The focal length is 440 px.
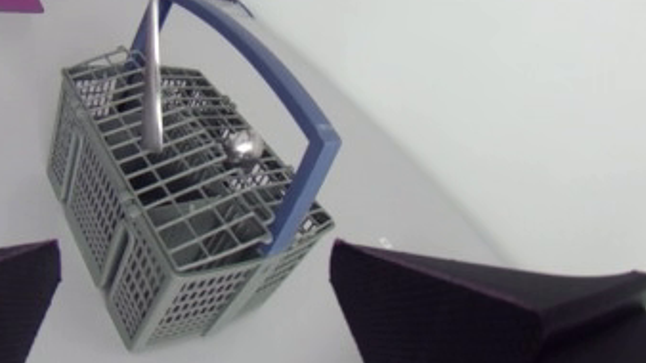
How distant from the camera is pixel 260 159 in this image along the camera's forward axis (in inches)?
13.37

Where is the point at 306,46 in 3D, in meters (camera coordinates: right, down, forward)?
(-0.030, -0.309, 0.974)

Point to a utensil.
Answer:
[151, 48]

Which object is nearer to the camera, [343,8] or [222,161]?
[222,161]

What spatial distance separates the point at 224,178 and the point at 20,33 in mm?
469

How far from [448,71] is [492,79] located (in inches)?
3.54

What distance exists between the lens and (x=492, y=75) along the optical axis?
72.6 centimetres

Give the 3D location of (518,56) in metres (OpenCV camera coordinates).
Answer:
(0.355, -0.201, 0.687)

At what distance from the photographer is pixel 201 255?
244mm

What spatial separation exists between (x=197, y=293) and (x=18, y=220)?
189 mm

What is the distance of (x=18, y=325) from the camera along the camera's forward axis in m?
0.067

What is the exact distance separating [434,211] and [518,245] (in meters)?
0.183

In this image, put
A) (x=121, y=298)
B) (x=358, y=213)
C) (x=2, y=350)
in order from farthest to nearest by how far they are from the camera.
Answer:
(x=358, y=213)
(x=121, y=298)
(x=2, y=350)

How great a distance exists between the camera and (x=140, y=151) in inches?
10.87

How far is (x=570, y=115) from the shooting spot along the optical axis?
2.121ft

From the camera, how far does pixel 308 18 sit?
955 millimetres

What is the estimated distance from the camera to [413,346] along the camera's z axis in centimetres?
7.3

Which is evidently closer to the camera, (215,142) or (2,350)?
(2,350)
